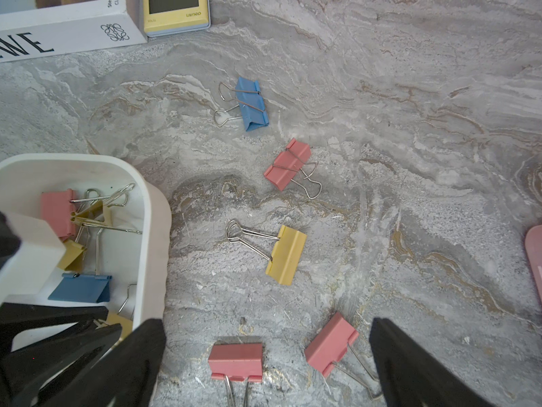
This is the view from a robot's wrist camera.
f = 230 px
From fingertips to the yellow clip at pixel (287, 248), what's the distance?
Options: 1.0 inches | 1.7 inches | 3.0 inches | 5.2 inches
Answer:
5.2 inches
How far left or right should I steer the arm to line up with the blue clip at pixel (80, 287)?
Options: 7.6 inches right | 7.6 inches left
Answer:
7.6 inches left
For the next grasp on the pink clip at pixel (57, 208), shift left or shift right?
Options: left | right
Answer:
left
How far must I push the gripper forward so the fingertips line up with the blue clip at pixel (80, 287)?
Options: 9.5 inches | 14.4 inches | 6.3 inches | 4.2 inches
Answer:
4.2 inches
Advance the TCP 2.5 inches along its approach direction: would it remain short of the pink clip at pixel (57, 208)?
Options: No | Yes
Answer:
Yes
